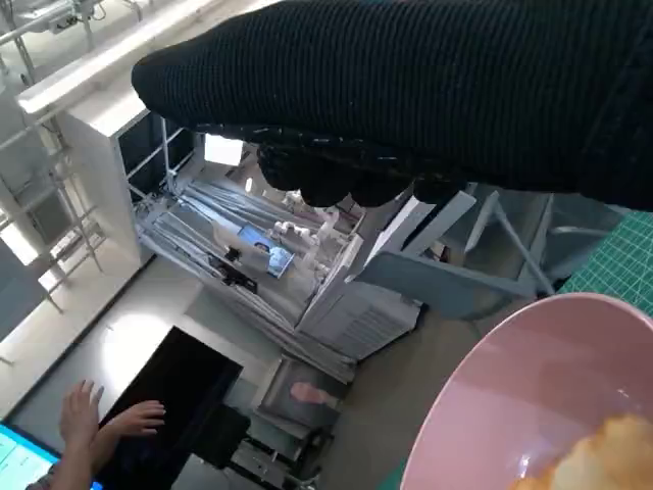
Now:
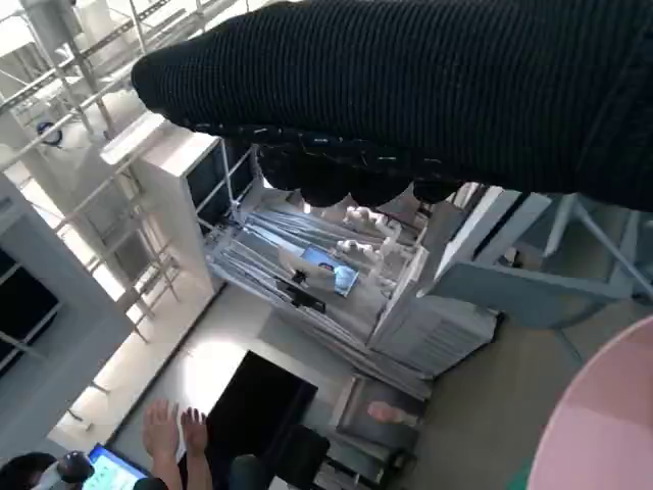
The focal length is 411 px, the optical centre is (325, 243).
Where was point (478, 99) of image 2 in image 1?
on the gripper
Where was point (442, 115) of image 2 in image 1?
on the gripper
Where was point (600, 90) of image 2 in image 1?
on the gripper
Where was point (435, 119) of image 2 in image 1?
on the gripper
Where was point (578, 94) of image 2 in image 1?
on the gripper
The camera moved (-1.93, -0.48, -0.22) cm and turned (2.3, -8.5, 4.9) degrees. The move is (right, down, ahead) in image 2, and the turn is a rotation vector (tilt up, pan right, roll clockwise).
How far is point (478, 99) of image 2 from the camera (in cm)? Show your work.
Match in image 1: it moves with the camera, so can't triangulate
Depth ≈ 6.1 cm
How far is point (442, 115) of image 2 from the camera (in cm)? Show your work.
Match in image 1: it moves with the camera, so can't triangulate
Depth ≈ 6.4 cm
